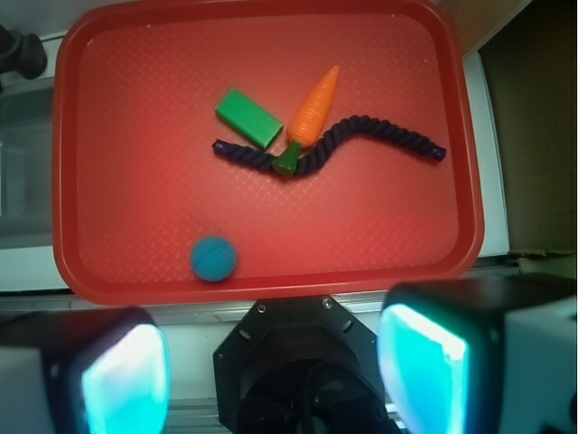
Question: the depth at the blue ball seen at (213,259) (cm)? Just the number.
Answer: 25.6

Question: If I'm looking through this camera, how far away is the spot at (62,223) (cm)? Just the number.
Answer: 27.0

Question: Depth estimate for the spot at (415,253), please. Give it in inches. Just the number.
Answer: 11.6

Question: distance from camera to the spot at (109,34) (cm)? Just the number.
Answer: 29.5

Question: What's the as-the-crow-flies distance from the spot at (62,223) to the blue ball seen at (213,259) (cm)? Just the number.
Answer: 15.1

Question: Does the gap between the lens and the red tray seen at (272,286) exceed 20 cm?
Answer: Yes

